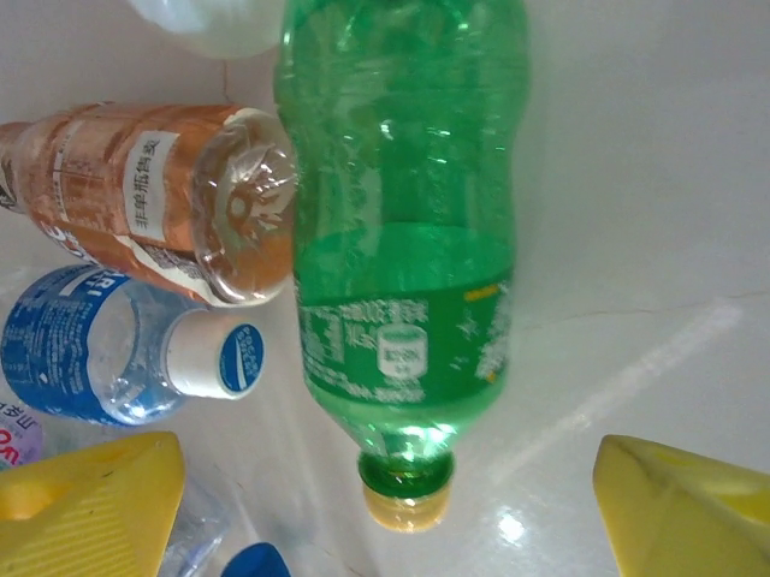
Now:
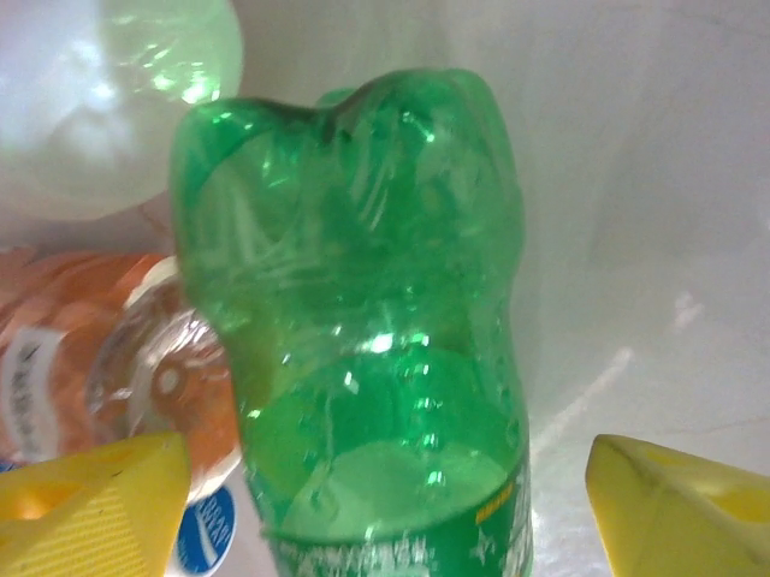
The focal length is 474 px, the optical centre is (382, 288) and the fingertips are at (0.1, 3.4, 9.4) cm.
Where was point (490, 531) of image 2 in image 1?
[475, 317]
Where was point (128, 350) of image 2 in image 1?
[222, 153]
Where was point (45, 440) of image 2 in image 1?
[153, 214]
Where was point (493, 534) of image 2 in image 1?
[478, 320]
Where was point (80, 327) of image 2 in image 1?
[190, 131]
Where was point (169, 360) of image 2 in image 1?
[240, 190]
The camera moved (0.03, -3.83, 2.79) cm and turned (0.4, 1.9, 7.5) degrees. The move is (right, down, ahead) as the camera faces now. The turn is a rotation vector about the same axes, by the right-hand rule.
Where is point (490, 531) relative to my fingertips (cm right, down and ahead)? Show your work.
In image 1: (475, 317)
Lens distortion: small
Without the rotation = (475, 317) rotated by (-0.4, -1.9, -7.5) degrees = (462, 309)
Shift in y = 309 - 531 = -222 px
Pixels from centre = 309 - 288 = 21 px
Depth = (focal length * move down - pixels from centre * move ahead) / shift = (474 * (-3.83) - 21 * 2.79) / (-222) = (-1815.42 - 58.59) / (-222) = -1874.01 / (-222) = 8.4 cm
Right of the camera = (x - centre x) * depth / focal length = (490 - 382) * 8.4 / 474 = 1.9 cm
Down from the camera = (y - centre y) * depth / focal length = (531 - 288) * 8.4 / 474 = 4.3 cm
From the fingertips = (right, down, depth) - fingertips = (1.9, 4.3, 8.4) - (0.1, 3.4, 9.4) = (1.8, 0.9, -1.0) cm
Between the fingers? yes
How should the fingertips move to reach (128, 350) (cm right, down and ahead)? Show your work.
In image 1: (222, 153)
Lens distortion: small
Without the rotation = (222, 153) rotated by (-0.4, -1.9, -7.5) degrees = (188, 178)
Shift in y = 178 - 350 = -172 px
Pixels from centre = 178 - 288 = -110 px
Depth = (focal length * move down - pixels from centre * move ahead) / shift = (474 * (-3.83) - (-110) * 2.79) / (-172) = (-1815.42 - (-306.9)) / (-172) = -1508.52 / (-172) = 8.8 cm
Right of the camera = (x - centre x) * depth / focal length = (128 - 382) * 8.8 / 474 = -4.7 cm
Down from the camera = (y - centre y) * depth / focal length = (350 - 288) * 8.8 / 474 = 1.2 cm
From the fingertips = (right, down, depth) - fingertips = (-4.7, 1.2, 8.8) - (0.1, 3.4, 9.4) = (-4.8, -2.2, -0.6) cm
Between the fingers? no
